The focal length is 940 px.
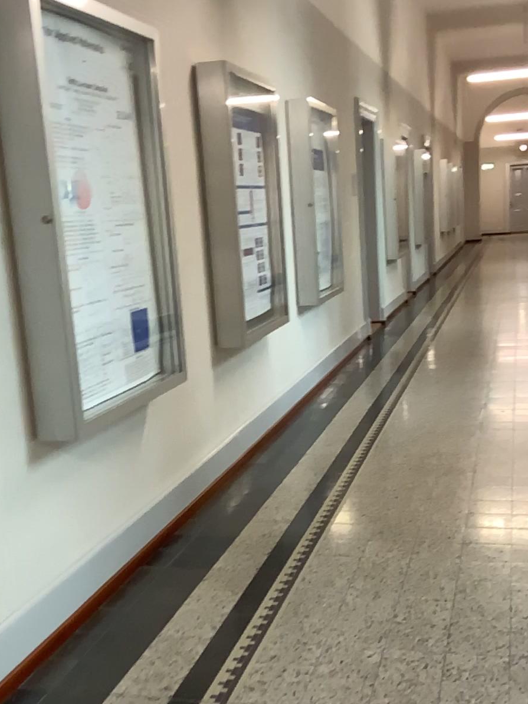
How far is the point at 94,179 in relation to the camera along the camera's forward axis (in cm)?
355

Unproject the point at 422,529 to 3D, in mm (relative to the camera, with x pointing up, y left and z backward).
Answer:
(-787, -702, -4123)

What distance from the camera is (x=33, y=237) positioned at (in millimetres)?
3115

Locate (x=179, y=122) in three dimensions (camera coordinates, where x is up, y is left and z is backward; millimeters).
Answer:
(1096, 406, -4552)

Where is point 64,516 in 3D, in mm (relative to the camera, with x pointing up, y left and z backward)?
(-596, 725, -3394)

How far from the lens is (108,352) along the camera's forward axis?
361 centimetres

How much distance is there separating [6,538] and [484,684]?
5.14 ft

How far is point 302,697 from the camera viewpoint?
9.12ft

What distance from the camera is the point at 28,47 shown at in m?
3.01

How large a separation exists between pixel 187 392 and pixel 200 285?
0.57m

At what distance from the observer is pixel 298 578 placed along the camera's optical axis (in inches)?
145

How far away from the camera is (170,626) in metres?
3.33

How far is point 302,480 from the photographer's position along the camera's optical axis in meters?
4.96

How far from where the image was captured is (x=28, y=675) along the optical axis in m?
3.01

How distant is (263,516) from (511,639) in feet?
5.34
